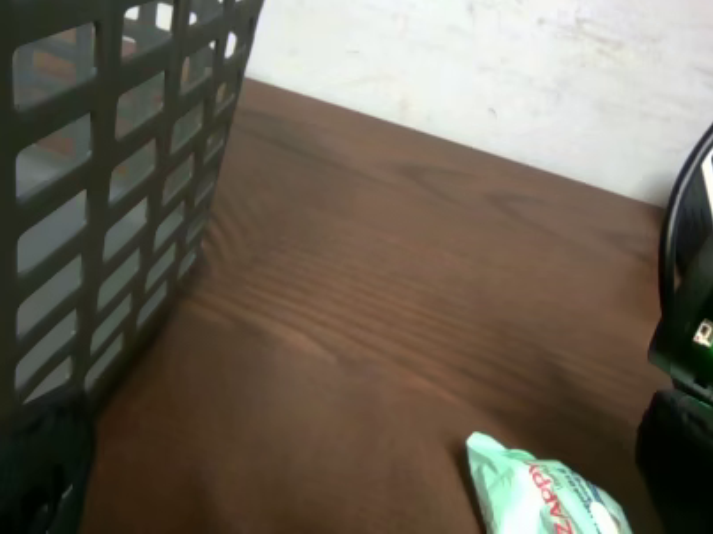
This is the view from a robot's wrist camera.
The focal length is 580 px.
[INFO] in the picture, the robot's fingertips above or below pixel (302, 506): above
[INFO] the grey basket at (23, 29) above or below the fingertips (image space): above
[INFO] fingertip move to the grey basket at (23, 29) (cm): left by 6, up by 6 and forward by 4
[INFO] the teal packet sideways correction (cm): right by 7
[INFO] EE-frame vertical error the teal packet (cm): down by 14
